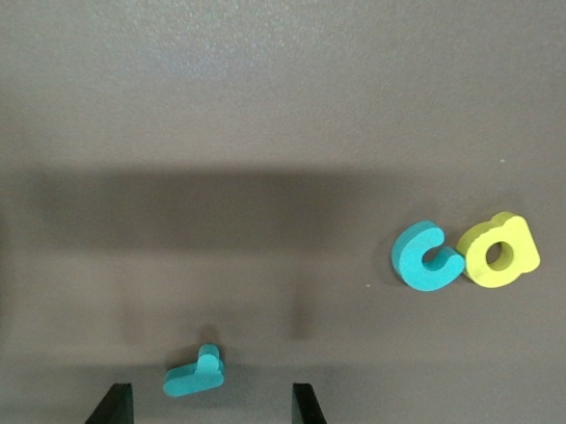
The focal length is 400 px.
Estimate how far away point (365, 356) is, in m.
0.166
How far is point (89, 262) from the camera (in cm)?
14.9
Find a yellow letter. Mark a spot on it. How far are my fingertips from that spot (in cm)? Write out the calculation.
Where the fingertips would meet: at (211, 402), depth ≈ 16.4 cm
Yellow letter: at (507, 230), depth ≈ 14.2 cm
Ahead = object depth - fingertip depth = 14.2 - 16.4 = -2.2 cm
Right of the fingertips ≈ 10.7 cm
Down from the fingertips ≈ -6.9 cm
Distance = √(ahead² + right² + down²) = √((-2.2)² + 10.7² + (-6.9)²) = 12.9 cm
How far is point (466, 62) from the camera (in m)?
0.129
